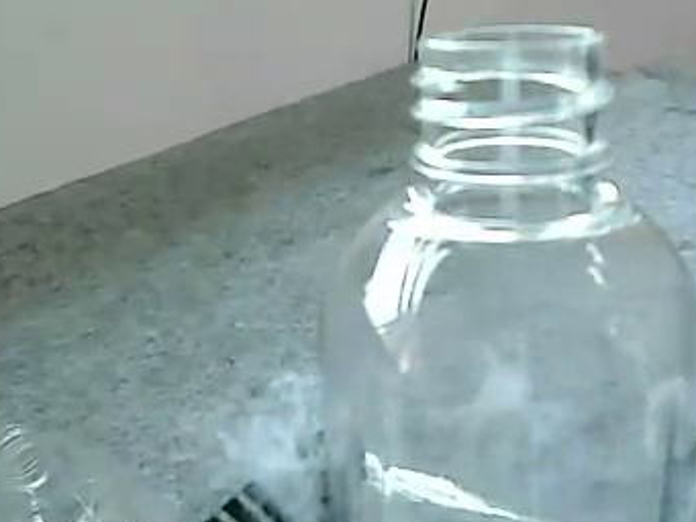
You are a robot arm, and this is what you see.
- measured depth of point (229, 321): 0.407 m
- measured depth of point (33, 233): 0.488 m
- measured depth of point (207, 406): 0.353 m
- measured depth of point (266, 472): 0.113 m
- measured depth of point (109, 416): 0.351 m
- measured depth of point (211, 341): 0.394 m
